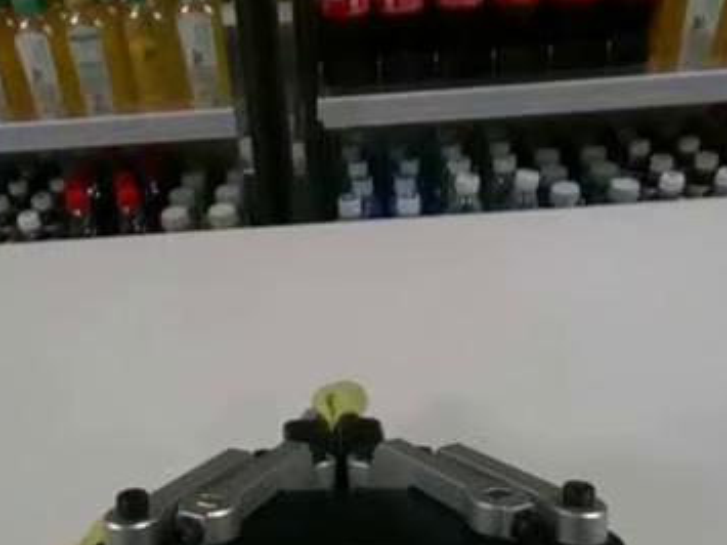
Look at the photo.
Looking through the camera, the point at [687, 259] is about 35 centimetres away.
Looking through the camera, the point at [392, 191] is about 102 centimetres away.
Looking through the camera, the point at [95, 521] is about 22 centimetres away.
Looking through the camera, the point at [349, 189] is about 102 centimetres away.
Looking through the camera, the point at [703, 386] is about 27 centimetres away.
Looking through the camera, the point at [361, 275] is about 35 centimetres away.
